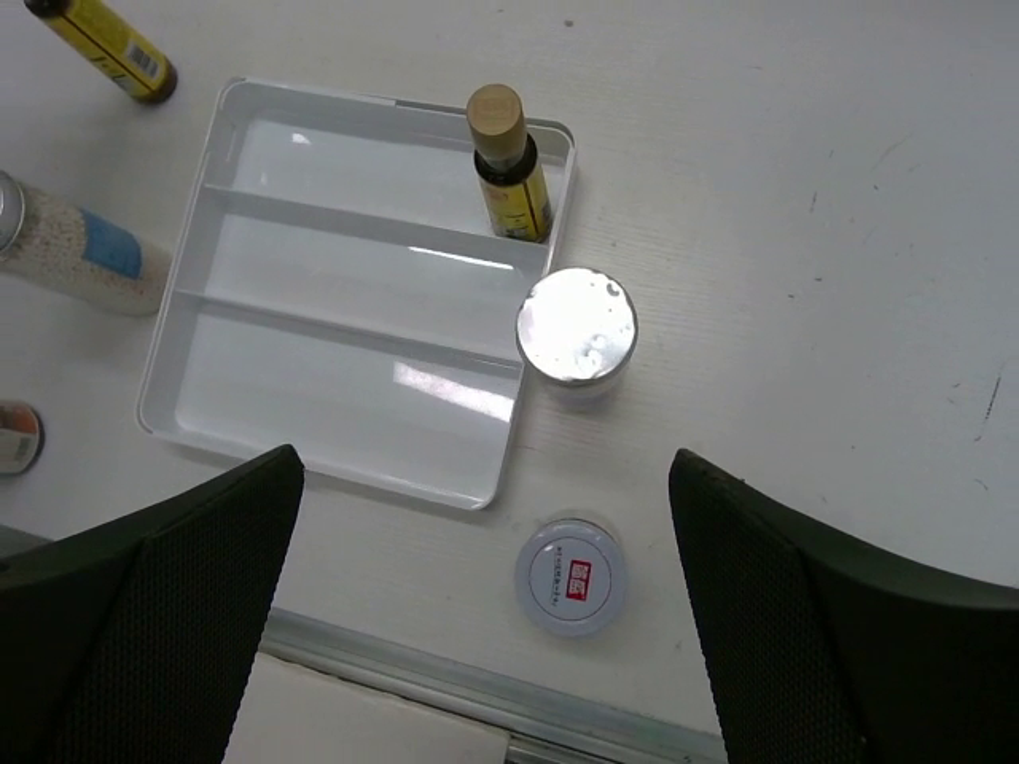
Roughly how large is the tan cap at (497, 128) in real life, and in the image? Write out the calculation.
Actual span ~ 3.7 cm
Opposite edges: (489, 84), (503, 161)
Apparent span = sqrt((503 - 489)**2 + (161 - 84)**2) = 78 px
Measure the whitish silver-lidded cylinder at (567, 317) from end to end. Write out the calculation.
Actual span ~ 6.0 cm
Opposite edges: (537, 283), (620, 376)
Apparent span = sqrt((620 - 537)**2 + (376 - 283)**2) = 125 px
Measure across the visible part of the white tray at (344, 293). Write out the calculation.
Actual span ~ 27.2 cm
Opposite edges: (314, 469), (400, 102)
Apparent span = sqrt((400 - 314)**2 + (469 - 102)**2) = 377 px
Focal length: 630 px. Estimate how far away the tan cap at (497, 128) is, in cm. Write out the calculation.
Depth = focal length * actual span / apparent span = 630 * 3.7 / 78 = 29.9 cm
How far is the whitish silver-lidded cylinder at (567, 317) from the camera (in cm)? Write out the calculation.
Depth = focal length * actual span / apparent span = 630 * 6.0 / 125 = 30.2 cm
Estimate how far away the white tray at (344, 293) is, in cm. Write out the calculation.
Depth = focal length * actual span / apparent span = 630 * 27.2 / 377 = 45.5 cm
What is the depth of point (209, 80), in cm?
51.3
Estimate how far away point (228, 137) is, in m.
0.47
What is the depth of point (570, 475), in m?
0.44
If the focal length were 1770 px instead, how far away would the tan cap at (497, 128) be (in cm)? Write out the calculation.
Depth = focal length * actual span / apparent span = 1770 * 3.7 / 78 = 84.0 cm
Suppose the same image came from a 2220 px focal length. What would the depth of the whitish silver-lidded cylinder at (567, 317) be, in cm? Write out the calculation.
Depth = focal length * actual span / apparent span = 2220 * 6.0 / 125 = 106.6 cm
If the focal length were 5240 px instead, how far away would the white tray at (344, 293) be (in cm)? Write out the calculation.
Depth = focal length * actual span / apparent span = 5240 * 27.2 / 377 = 378.1 cm
